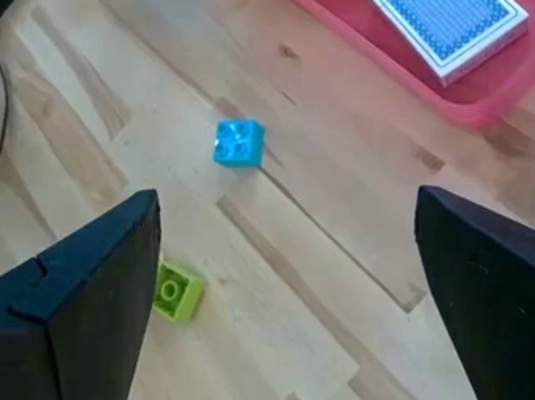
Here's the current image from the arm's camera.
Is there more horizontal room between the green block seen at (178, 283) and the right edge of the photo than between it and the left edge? yes
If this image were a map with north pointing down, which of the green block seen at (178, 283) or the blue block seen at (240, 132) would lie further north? the green block
